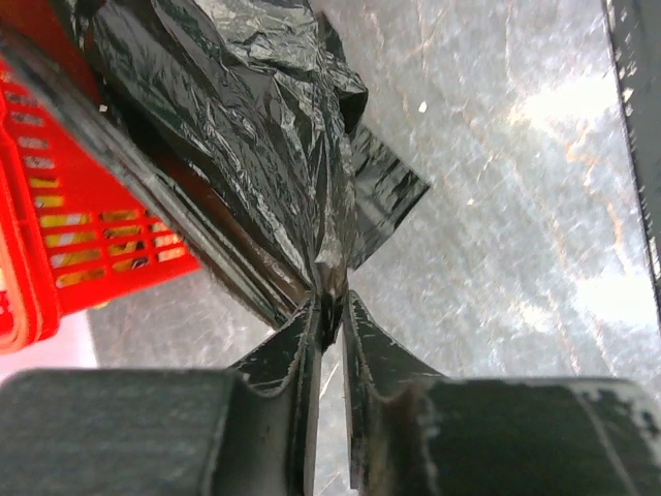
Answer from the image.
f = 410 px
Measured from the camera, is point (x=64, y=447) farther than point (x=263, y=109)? No
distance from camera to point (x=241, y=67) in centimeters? Approximately 16.0 cm
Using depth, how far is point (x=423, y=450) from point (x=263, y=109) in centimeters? Approximately 15.2 cm
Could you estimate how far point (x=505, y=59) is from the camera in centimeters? Approximately 34.4 cm
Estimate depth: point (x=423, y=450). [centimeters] Approximately 3.2 cm
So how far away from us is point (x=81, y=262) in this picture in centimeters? Approximately 31.4 cm
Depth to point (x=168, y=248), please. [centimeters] Approximately 40.6 cm
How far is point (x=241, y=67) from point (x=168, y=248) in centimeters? Approximately 28.7 cm
